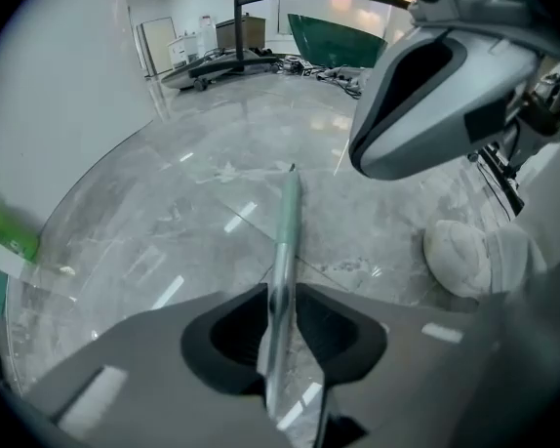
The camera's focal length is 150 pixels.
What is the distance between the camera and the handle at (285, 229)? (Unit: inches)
5.6
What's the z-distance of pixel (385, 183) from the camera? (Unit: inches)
8.1
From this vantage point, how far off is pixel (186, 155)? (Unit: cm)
22.0
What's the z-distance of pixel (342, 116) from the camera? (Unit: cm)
32.6
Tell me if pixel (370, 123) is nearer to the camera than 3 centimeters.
No.
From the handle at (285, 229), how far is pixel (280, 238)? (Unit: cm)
1.0
